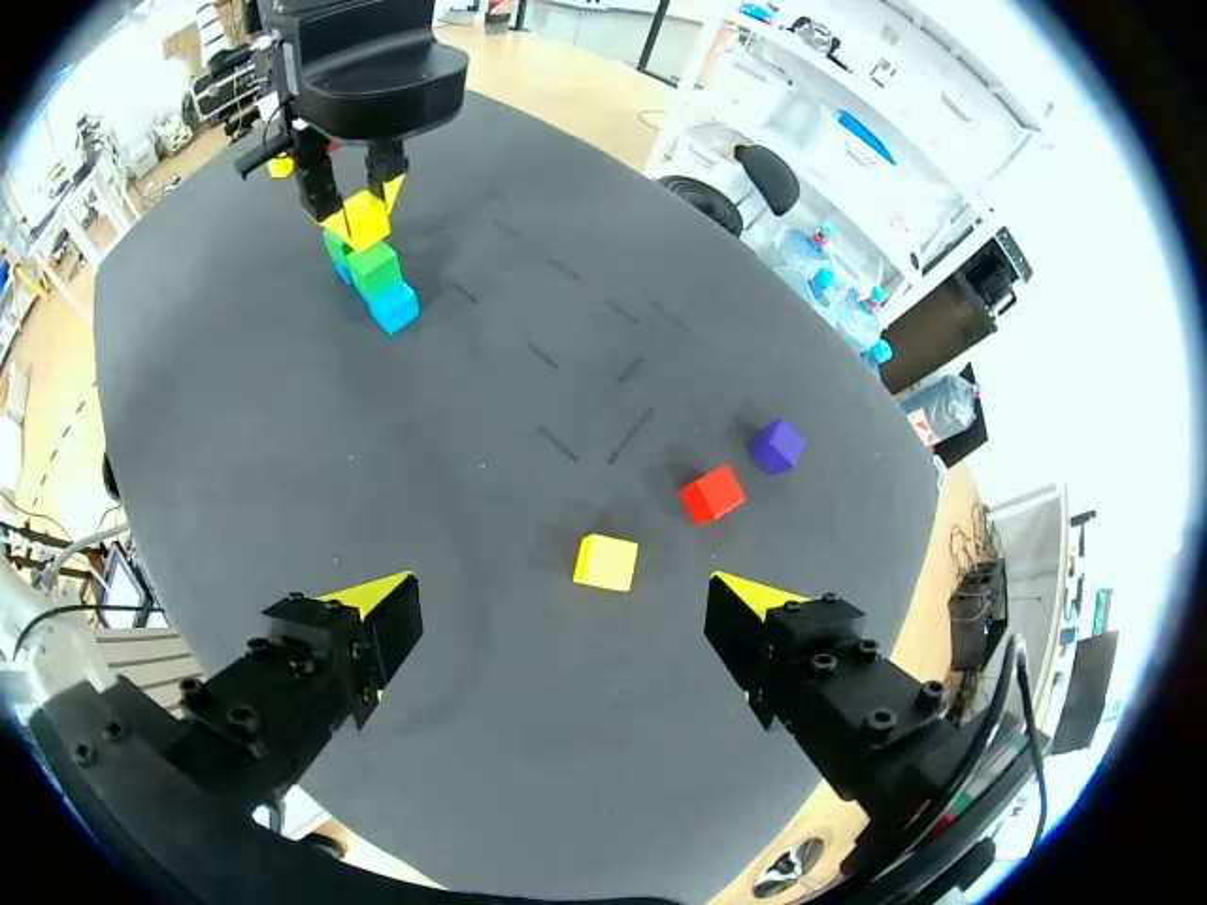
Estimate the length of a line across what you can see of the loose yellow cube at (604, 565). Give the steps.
Physical size: about 3.4 cm
Edges: (600, 589), (611, 535)
Size in pixels = sqrt((611 - 600)^2 + (589 - 535)^2) = 55 px
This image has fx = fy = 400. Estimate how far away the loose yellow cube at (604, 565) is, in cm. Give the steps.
Depth = focal length * physical size / size in pixels = 400 * 3.4 / 55 = 24.7 cm
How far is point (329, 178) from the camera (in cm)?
16.6
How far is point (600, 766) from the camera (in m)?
0.211
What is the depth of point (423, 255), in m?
0.316
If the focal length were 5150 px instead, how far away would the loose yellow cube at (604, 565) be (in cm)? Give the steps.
Depth = focal length * physical size / size in pixels = 5150 * 3.4 / 55 = 318.4 cm
